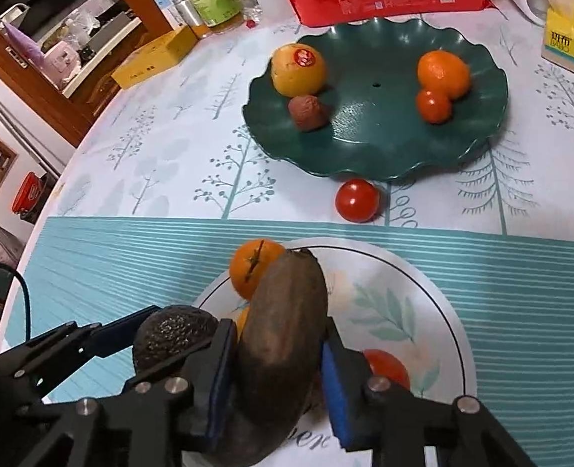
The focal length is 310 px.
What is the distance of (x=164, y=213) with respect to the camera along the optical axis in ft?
0.92

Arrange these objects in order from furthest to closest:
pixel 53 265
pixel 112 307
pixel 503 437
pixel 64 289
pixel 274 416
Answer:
1. pixel 53 265
2. pixel 64 289
3. pixel 112 307
4. pixel 274 416
5. pixel 503 437

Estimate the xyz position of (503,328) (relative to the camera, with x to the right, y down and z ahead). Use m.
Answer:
(0.123, 0.051, 0.134)

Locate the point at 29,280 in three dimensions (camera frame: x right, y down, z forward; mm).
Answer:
(-404, 70, 350)

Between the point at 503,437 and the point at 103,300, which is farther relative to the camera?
the point at 103,300

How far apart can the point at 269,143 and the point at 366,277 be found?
0.425 ft

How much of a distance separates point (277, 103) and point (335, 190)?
0.12 metres

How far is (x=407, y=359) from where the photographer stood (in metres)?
0.15

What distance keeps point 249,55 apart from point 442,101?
30.7cm

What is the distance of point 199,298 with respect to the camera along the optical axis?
0.709 ft

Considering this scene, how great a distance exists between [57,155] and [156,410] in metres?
1.69

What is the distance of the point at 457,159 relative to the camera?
0.17 metres

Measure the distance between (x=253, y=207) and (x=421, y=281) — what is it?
13.8 centimetres

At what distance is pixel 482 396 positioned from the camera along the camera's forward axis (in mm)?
122

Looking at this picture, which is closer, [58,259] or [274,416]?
[274,416]

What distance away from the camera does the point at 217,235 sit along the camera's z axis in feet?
0.79

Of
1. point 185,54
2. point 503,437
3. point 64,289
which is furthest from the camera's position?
point 185,54

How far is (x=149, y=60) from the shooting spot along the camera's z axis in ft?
1.59

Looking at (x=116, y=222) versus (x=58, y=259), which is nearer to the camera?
(x=116, y=222)

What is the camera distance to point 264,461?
144mm

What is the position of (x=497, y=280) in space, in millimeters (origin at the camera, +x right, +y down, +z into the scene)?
(125, 26, 148)

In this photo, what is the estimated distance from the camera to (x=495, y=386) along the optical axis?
121mm

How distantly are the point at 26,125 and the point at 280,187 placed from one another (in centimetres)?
154.1
